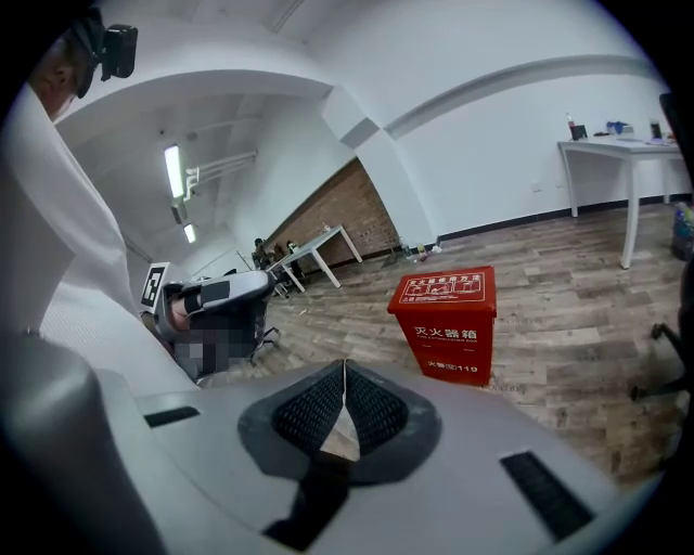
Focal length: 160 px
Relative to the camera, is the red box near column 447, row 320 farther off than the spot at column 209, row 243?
no

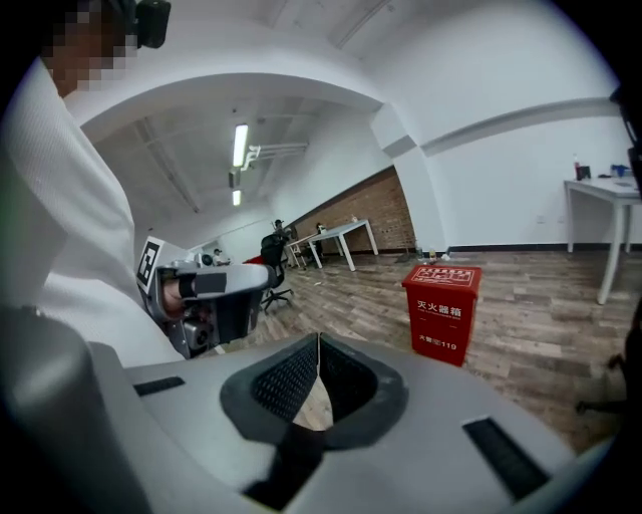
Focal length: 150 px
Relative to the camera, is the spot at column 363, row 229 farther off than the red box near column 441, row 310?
yes

